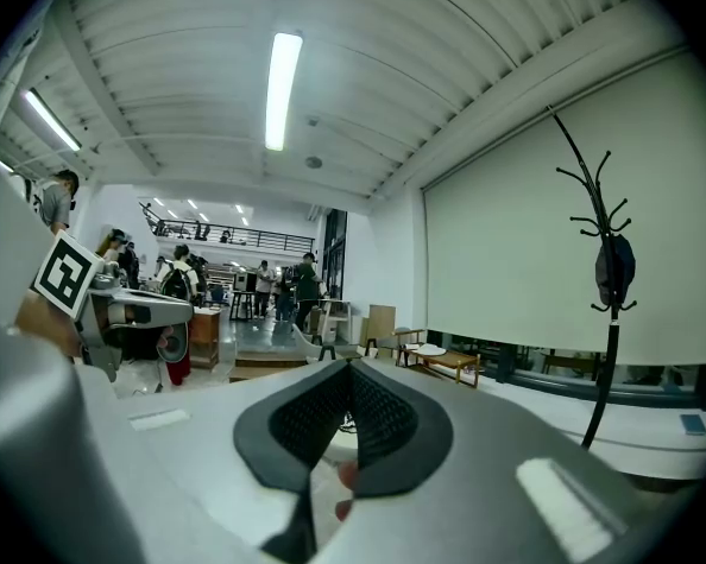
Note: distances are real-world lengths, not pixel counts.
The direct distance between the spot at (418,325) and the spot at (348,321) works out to 130 cm.
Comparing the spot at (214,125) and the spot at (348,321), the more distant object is the spot at (348,321).
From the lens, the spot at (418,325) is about 194 cm away.
